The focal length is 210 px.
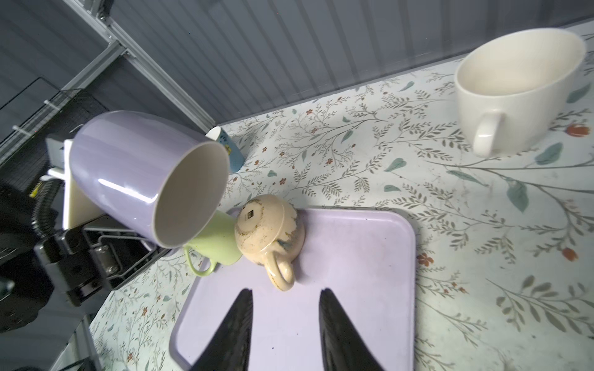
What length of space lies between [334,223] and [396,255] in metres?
0.095

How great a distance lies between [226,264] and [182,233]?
246mm

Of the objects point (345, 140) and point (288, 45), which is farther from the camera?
point (288, 45)

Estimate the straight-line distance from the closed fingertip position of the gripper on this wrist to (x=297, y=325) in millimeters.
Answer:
220

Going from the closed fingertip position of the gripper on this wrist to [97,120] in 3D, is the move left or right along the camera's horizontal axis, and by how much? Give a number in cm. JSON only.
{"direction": "left", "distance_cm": 13.5}

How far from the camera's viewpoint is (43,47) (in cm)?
56.6

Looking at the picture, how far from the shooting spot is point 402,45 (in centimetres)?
40.3

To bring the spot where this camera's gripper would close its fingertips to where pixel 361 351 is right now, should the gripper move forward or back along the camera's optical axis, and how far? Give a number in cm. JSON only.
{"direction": "back", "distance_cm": 3.4}

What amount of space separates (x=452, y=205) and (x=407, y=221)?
5.0 cm

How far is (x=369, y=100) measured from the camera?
1.386 feet

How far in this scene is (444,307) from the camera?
205mm

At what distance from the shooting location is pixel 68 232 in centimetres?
17.9

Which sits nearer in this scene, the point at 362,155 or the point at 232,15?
the point at 362,155

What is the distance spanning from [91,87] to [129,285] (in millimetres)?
572

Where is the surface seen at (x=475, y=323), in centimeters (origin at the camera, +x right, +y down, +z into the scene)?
(17.2, 12.2, 18.9)

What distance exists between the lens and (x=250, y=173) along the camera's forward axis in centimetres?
53.1

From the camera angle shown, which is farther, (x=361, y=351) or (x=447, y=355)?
(x=447, y=355)

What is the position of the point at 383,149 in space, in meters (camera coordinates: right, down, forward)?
(0.161, -0.049, 0.344)

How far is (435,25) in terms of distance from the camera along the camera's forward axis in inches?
14.13

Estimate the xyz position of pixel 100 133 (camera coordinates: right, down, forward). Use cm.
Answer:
(-12.8, -3.1, 14.3)

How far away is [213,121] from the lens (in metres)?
0.923

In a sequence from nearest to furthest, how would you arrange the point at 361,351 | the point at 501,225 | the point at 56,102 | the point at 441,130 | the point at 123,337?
the point at 361,351 < the point at 501,225 < the point at 441,130 < the point at 123,337 < the point at 56,102

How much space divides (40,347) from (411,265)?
0.954 metres

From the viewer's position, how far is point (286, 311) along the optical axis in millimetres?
290

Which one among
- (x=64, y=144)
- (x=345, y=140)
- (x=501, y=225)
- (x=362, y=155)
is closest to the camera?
(x=64, y=144)

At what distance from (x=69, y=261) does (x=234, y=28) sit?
53.8 centimetres

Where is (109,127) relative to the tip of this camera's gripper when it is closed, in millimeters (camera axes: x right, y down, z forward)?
(-122, -86, 50)
